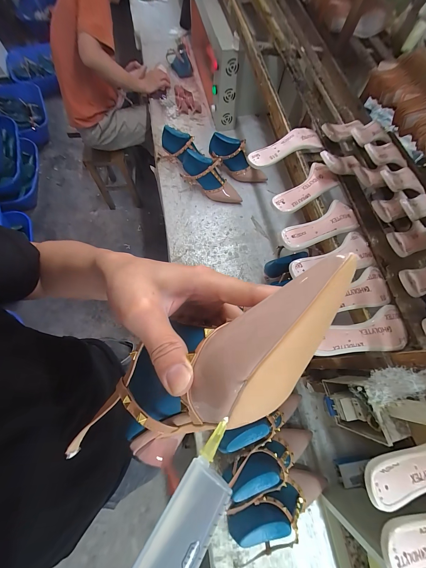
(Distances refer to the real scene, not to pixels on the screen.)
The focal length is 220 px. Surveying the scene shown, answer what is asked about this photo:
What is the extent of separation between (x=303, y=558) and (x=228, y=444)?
334 mm

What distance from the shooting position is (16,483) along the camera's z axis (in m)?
0.204

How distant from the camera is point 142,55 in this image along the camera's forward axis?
1.147m

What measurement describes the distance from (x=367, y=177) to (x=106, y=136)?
1.129 meters

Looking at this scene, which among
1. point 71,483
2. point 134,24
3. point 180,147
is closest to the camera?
point 71,483

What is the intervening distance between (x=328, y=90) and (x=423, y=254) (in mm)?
526

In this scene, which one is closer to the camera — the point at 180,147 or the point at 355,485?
the point at 355,485

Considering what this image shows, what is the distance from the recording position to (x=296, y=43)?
703 mm

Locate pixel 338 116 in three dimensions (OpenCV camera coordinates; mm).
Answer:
(336, -450, 585)

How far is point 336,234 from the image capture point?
443mm

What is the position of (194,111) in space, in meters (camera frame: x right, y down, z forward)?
(-0.079, -0.749, 0.944)

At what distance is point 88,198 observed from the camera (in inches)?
59.64

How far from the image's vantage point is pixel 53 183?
155.2 cm

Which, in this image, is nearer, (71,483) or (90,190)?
(71,483)

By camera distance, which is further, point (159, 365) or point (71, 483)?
point (71, 483)

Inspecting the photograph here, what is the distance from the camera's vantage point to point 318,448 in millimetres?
576

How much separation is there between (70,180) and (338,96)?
1.645m

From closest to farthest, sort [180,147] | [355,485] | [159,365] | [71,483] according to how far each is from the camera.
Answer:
[159,365]
[71,483]
[355,485]
[180,147]

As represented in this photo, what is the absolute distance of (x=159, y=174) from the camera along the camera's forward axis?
0.870m

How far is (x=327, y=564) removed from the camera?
0.496m

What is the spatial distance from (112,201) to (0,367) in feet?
4.807

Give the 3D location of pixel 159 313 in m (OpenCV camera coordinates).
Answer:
(-0.039, 0.021, 0.156)

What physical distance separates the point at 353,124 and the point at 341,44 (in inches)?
17.57
